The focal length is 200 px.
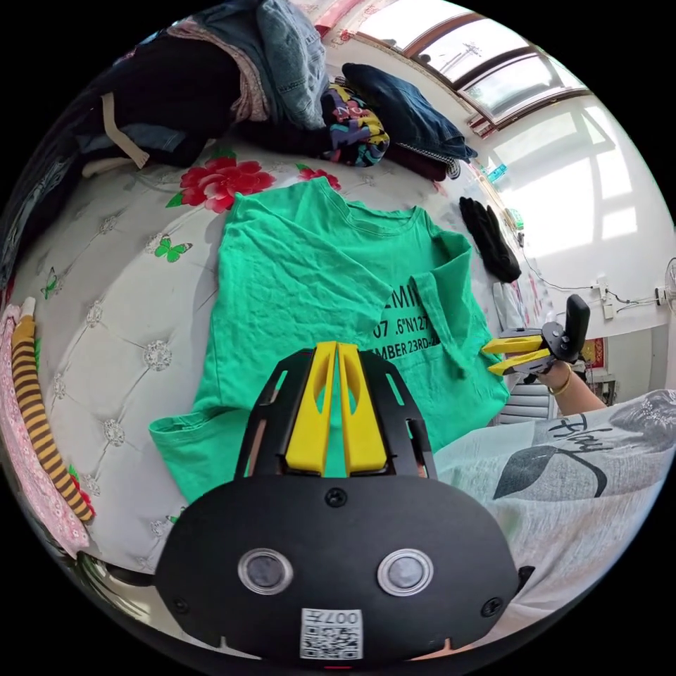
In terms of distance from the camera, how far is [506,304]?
49.9 cm

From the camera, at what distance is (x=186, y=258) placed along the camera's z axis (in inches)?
7.56

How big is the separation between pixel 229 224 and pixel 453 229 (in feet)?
1.938

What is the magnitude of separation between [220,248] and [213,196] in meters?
0.118

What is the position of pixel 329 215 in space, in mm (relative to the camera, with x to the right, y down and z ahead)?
(-16, -200, 272)

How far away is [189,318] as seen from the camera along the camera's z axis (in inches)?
7.48

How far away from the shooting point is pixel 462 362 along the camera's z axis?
36.8 centimetres

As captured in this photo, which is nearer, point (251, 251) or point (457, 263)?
point (251, 251)

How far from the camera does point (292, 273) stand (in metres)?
0.238

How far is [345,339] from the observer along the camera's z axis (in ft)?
0.831

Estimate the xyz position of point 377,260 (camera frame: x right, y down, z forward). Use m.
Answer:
(0.060, -0.136, 0.302)

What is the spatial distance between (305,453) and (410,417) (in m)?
0.044

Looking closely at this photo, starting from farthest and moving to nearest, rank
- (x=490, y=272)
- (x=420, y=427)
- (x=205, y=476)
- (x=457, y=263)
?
(x=490, y=272), (x=457, y=263), (x=205, y=476), (x=420, y=427)

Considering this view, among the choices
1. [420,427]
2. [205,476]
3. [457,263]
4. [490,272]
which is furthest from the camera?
[490,272]

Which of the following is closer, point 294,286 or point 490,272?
point 294,286

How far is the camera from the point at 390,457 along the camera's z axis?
2.45 inches

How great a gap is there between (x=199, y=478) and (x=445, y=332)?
0.439 metres

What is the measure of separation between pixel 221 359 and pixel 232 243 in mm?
138

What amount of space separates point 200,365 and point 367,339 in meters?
0.214

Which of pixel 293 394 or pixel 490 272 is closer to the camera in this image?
pixel 293 394

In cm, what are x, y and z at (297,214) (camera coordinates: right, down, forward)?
(-6.3, -19.2, 25.4)

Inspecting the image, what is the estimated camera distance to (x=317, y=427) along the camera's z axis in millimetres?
72

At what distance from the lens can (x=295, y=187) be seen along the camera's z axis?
0.256 m
